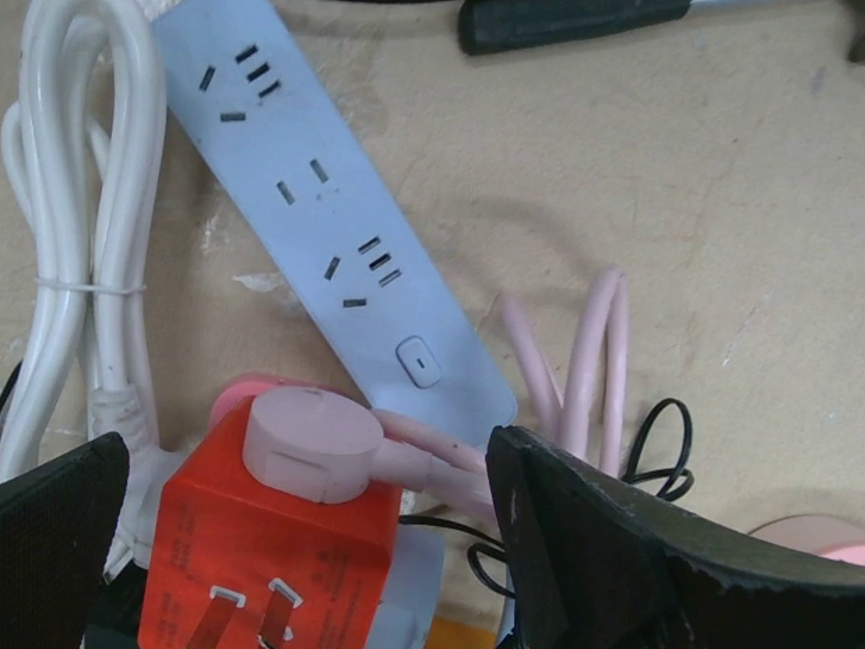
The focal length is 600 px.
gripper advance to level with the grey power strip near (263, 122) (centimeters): 10.3
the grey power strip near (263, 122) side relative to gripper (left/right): left
